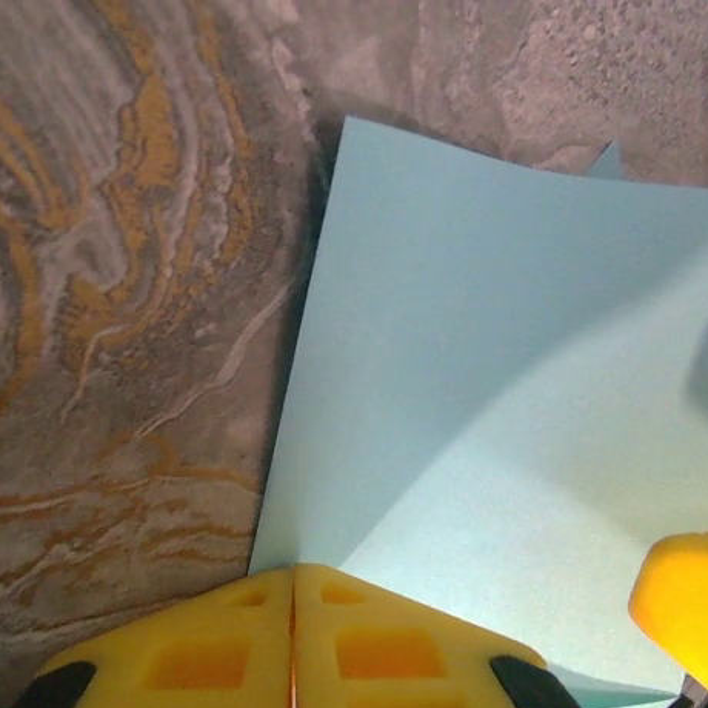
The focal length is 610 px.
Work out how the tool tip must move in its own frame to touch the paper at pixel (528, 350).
right: 4.2 centimeters, then up: 2.9 centimeters, then forward: 2.9 centimeters

